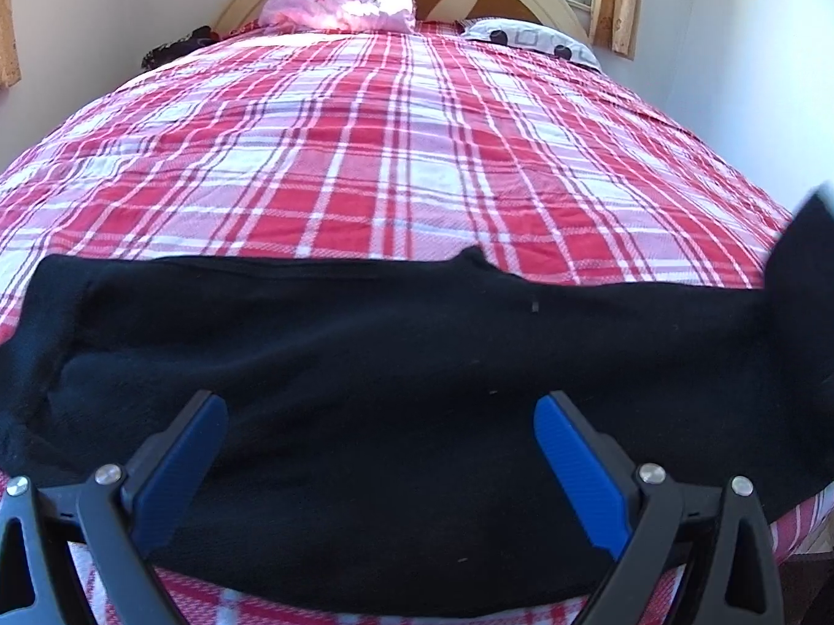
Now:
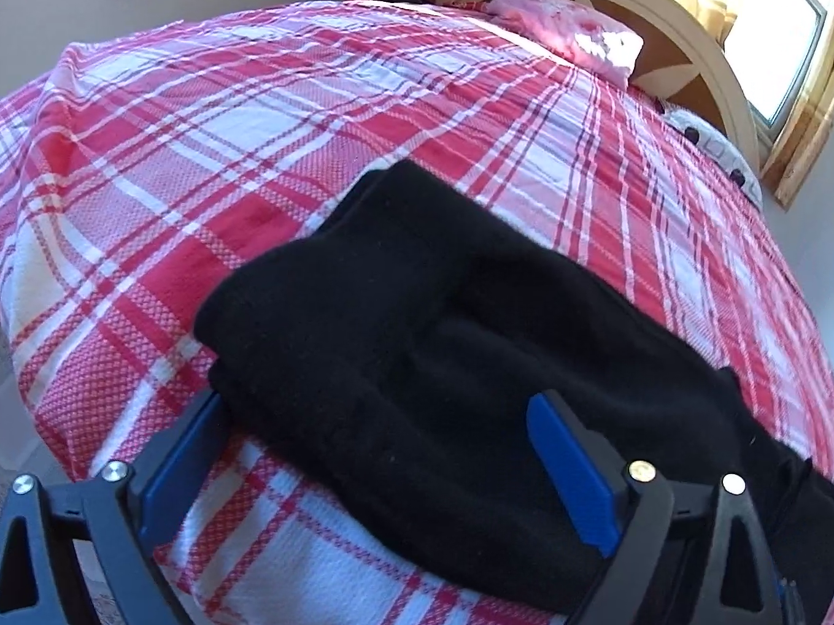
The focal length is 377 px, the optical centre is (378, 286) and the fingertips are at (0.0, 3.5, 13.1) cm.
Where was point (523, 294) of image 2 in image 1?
[120, 310]
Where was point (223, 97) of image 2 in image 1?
out of view
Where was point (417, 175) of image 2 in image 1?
[50, 263]
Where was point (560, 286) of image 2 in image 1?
[151, 287]
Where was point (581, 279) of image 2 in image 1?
[173, 270]
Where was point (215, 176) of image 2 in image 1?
out of view
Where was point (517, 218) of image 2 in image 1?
[174, 236]
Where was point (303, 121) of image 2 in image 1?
[31, 249]
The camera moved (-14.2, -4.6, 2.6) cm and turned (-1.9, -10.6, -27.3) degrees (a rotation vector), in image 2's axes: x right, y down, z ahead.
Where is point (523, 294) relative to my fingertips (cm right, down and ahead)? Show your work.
Same point in image 1: (120, 310)
Lens distortion: too large to triangulate
Depth ≈ 13.9 cm
Right of the camera ≈ 5.7 cm
Down from the camera ≈ 0.3 cm
Offset = (right, down, depth) - fingertips = (5.7, 0.3, 13.9) - (0.0, 3.5, 13.1) = (5.7, -3.2, 0.8) cm
Would the fingertips close on that exact spot? no
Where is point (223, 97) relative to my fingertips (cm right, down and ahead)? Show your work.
Same point in image 1: out of view, so can't triangulate
Depth ≈ 21.4 cm
Right of the camera ≈ -10.4 cm
Down from the camera ≈ -12.7 cm
Offset = (right, down, depth) - fingertips = (-10.4, -12.7, 21.4) - (0.0, 3.5, 13.1) = (-10.4, -16.2, 8.3) cm
Would the fingertips close on that exact spot? no
